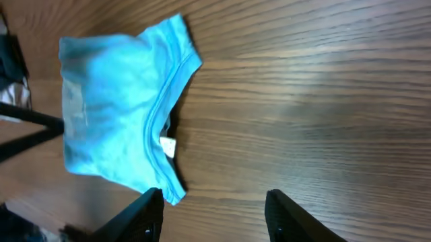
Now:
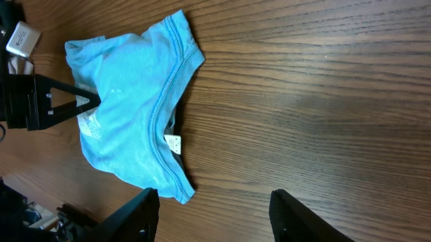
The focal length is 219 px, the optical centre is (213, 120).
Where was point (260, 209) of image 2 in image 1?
[250, 216]
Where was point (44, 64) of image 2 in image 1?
[41, 91]
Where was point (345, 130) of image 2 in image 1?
[317, 134]
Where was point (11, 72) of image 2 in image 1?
[10, 100]
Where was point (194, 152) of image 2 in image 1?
[184, 165]
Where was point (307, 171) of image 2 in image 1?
[287, 176]
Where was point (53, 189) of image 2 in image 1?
[54, 211]
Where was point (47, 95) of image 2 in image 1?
moved
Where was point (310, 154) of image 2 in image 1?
[288, 160]
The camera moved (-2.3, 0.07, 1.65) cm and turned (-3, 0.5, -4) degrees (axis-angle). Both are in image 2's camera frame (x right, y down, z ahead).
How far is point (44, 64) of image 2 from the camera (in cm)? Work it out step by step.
In image 1: (41, 91)
Lens distortion: small
Corrected for the turn = (41, 91) rotated by (3, -0.5, 4) degrees = (39, 67)
Shift in x = 39 - 44 = -5 px, too small to triangulate
Estimated depth ≈ 44.1 cm
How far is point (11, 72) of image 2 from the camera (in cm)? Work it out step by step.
In image 1: (10, 100)
Lens distortion: small
Corrected for the turn = (10, 100) rotated by (3, -0.5, 4) degrees = (7, 74)
Shift in x = 7 - 11 = -4 px, too small to triangulate
Estimated depth ≈ 44.3 cm
